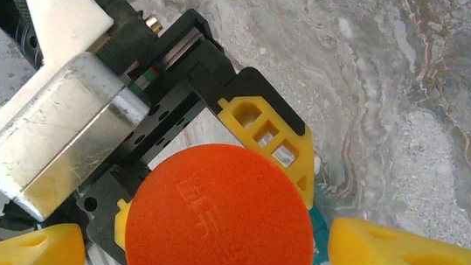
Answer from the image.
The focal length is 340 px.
**Question:** How far must the arm move sideways so the gripper is aligned with the orange cap at (219, 245) in mm? Use signs: + is left.
**Answer:** -3

